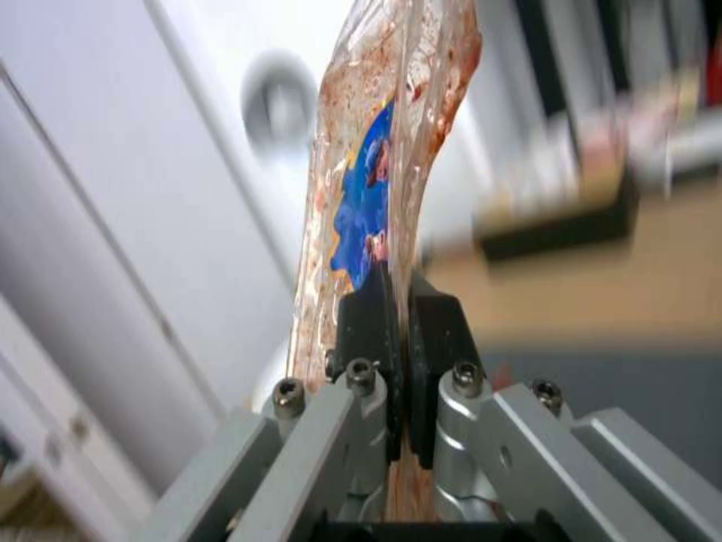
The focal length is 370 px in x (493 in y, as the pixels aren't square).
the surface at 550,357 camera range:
48.4 centimetres
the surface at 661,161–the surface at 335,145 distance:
98.5 centimetres
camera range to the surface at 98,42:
111.1 centimetres
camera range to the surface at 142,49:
114.6 centimetres
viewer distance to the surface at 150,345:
116.9 centimetres
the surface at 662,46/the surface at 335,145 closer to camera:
the surface at 335,145
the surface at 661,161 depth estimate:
83.5 centimetres
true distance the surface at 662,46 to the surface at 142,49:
176.1 centimetres
